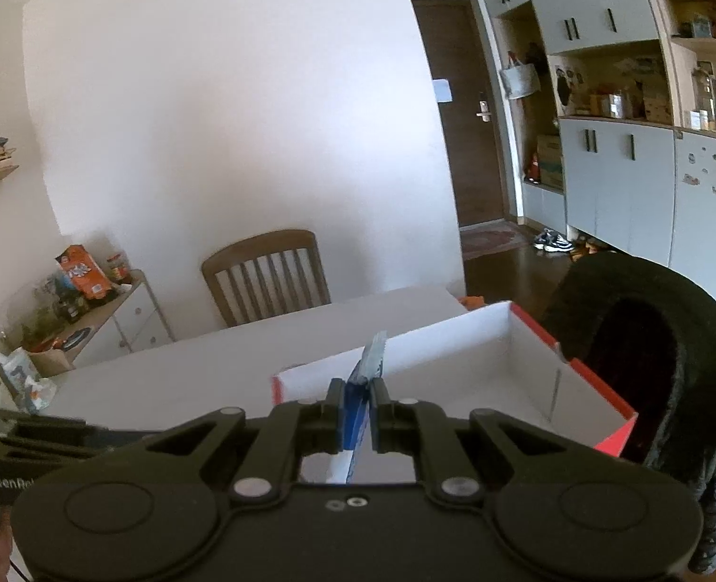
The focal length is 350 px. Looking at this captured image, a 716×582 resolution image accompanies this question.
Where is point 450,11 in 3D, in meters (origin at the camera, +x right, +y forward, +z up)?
(0.781, 2.211, 2.385)

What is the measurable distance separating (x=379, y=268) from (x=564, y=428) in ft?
3.67

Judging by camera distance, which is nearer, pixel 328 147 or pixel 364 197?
pixel 328 147

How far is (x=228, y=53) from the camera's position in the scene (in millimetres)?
968

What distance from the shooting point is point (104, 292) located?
1.05 metres

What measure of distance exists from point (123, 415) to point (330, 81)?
1153mm

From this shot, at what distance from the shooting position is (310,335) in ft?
2.02

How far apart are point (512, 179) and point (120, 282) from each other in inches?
115.16

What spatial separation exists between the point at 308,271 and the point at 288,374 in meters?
0.97

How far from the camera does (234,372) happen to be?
22.17 inches

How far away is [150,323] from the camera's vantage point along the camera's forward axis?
4.021 ft

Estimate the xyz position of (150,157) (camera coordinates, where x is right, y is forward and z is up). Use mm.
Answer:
(-768, 1075, 502)

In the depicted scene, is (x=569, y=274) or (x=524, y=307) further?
(x=524, y=307)

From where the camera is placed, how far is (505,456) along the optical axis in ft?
0.20

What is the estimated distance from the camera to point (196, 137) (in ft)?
3.55

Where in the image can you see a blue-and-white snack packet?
[361, 397]

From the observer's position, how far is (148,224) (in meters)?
1.18
